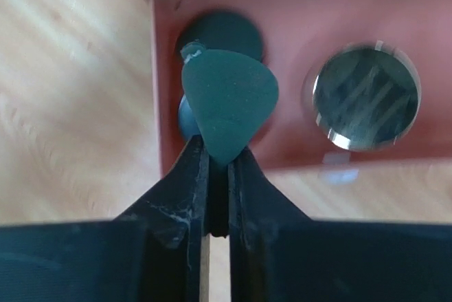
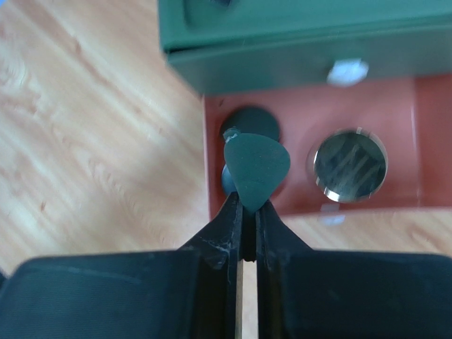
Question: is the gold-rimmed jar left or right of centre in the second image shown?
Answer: Right.

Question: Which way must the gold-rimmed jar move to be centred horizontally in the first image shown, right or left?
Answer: Left.

